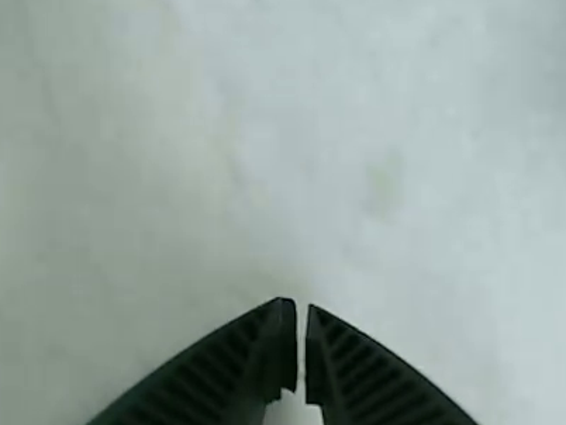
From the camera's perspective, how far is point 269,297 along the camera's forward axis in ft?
0.45

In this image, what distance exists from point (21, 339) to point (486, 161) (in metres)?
0.11

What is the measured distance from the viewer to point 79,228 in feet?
0.47

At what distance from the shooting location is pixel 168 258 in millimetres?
141

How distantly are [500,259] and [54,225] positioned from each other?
98mm

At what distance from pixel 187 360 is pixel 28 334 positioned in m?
0.05

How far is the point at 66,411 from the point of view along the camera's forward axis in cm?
14.0

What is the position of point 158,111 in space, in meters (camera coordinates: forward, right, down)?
(0.146, -0.028, -0.023)

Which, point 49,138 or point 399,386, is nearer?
point 399,386

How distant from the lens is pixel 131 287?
0.464 feet

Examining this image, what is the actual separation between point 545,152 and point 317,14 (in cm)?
6.0

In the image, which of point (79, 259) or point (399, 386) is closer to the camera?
point (399, 386)

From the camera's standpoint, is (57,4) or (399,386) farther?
(57,4)

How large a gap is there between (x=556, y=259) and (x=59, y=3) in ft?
0.41

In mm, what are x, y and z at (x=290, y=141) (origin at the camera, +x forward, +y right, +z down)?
(142, 2, -16)

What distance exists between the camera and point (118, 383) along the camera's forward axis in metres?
0.14

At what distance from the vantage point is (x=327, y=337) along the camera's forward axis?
0.12 meters

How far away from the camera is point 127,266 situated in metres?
0.14

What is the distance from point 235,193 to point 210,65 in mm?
30

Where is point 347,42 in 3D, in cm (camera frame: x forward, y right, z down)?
(14.4, 1.5, -3.8)

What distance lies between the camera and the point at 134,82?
14.8 cm
